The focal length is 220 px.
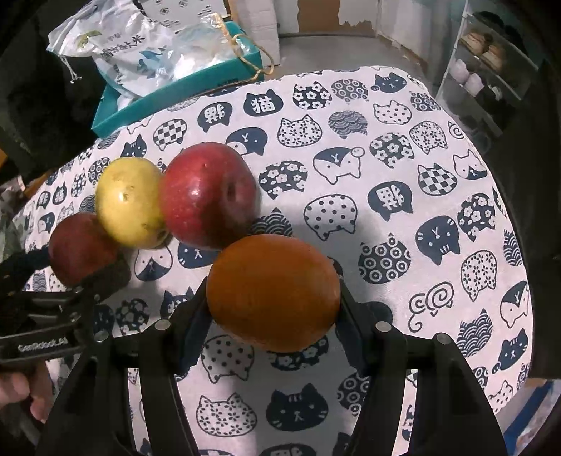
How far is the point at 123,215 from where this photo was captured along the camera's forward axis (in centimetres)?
12.7

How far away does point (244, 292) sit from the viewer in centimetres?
8.0

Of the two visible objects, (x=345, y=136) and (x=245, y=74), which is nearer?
(x=345, y=136)

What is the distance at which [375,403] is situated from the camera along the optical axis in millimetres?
41

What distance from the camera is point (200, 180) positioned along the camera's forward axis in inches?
4.52

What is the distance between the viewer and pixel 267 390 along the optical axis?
0.119 meters

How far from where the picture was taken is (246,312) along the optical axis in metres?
0.080

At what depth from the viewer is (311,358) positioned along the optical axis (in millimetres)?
129

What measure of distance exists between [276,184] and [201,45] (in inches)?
13.67

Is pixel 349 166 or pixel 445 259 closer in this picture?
pixel 445 259

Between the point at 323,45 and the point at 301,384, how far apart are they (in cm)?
150.8

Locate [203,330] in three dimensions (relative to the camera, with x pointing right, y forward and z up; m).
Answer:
(-0.033, 0.086, -0.045)

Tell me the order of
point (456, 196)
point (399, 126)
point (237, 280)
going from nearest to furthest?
1. point (237, 280)
2. point (456, 196)
3. point (399, 126)

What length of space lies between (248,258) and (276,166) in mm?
122

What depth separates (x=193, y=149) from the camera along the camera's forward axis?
4.91 inches

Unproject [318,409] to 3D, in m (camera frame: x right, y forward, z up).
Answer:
(0.027, 0.110, -0.123)

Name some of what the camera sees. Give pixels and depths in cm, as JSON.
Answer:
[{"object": "orange", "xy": [272, 293], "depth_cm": 7.9}, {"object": "tablecloth", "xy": [407, 219], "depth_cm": 15.3}]

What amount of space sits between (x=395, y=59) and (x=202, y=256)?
1.487 m
